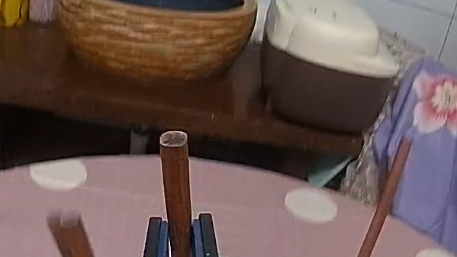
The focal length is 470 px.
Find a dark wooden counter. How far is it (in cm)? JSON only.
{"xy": [43, 80], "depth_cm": 78.2}
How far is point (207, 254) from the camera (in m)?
0.10
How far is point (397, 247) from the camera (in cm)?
52.1
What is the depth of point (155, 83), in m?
0.82
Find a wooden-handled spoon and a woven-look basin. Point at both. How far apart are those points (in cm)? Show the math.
Wooden-handled spoon: pixel (368, 245), depth ≈ 23.3 cm
Woven-look basin: pixel (157, 27), depth ≈ 73.7 cm
Difference across the image ≈ 24.9 cm
Depth difference = 73.7 − 23.3 = 50.4 cm
Distance = √(difference across the image² + depth difference²) = √(24.9² + 50.4²) = 56.2 cm
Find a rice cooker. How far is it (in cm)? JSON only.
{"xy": [325, 57], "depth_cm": 68.9}
